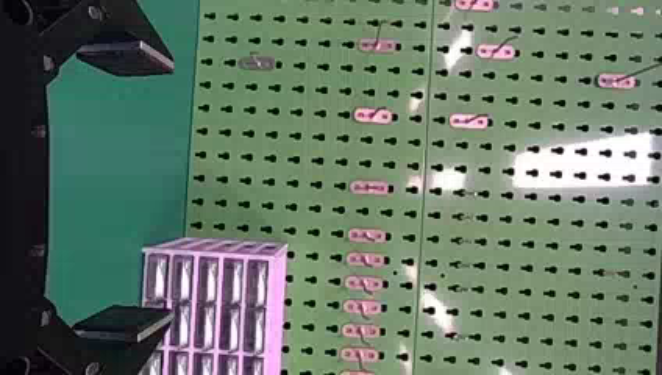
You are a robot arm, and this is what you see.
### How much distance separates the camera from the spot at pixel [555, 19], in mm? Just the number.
698

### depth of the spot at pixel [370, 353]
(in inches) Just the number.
27.5

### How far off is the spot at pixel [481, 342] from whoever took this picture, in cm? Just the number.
69.5

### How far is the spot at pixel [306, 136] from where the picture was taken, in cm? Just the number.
70.6

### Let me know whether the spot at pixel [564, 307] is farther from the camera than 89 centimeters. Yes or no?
No

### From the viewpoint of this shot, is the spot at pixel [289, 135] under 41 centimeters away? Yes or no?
No

